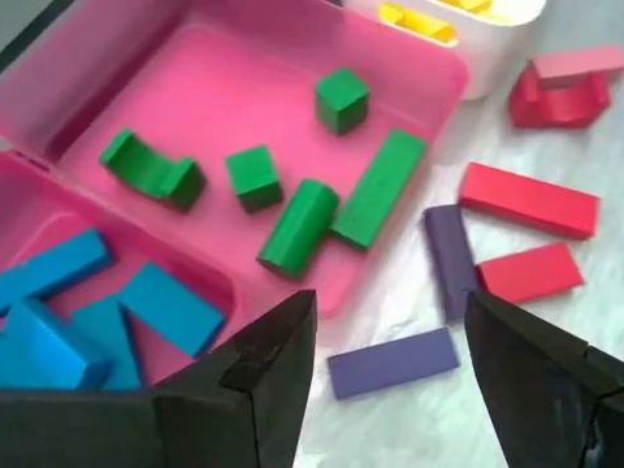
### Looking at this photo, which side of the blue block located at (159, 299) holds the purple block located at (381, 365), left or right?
Right.

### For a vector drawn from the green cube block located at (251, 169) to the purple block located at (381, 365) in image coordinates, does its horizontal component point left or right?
Right.

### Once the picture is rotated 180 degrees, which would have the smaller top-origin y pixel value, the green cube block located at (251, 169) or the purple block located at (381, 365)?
The purple block.

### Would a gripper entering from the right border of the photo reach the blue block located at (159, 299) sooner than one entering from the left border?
No.

